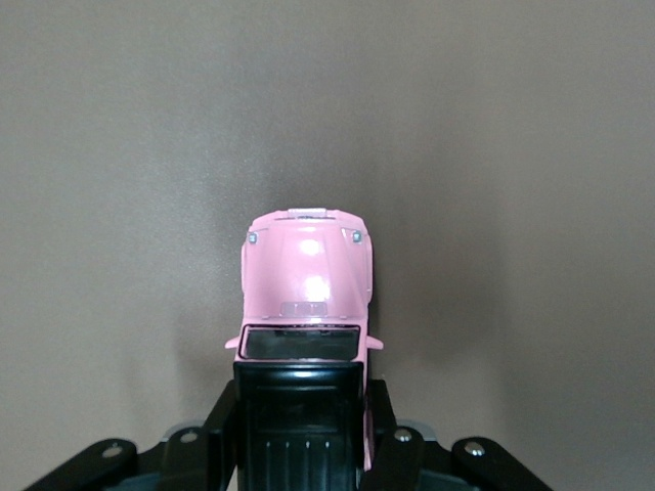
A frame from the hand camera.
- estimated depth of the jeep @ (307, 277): 14 cm
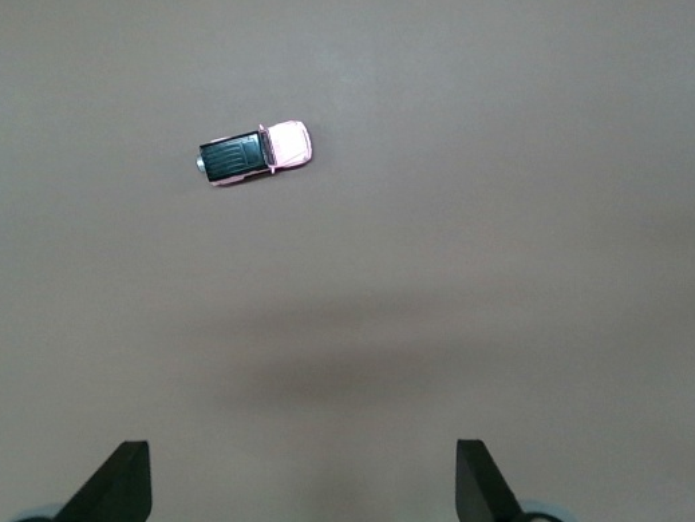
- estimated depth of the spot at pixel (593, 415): 68 cm
